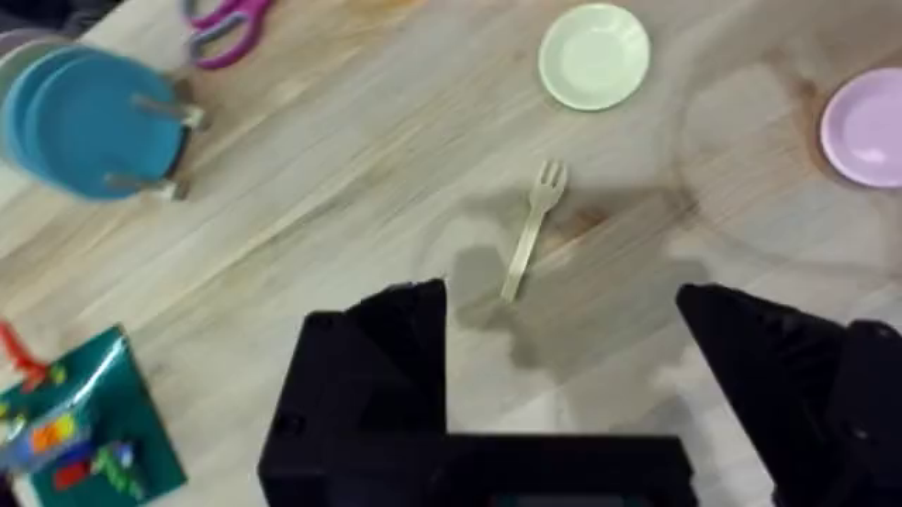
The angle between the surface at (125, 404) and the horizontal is 1°.
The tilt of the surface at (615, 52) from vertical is 86°.
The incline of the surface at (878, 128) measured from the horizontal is 2°.
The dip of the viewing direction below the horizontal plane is 78°.
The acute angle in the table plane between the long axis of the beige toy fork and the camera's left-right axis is 66°.
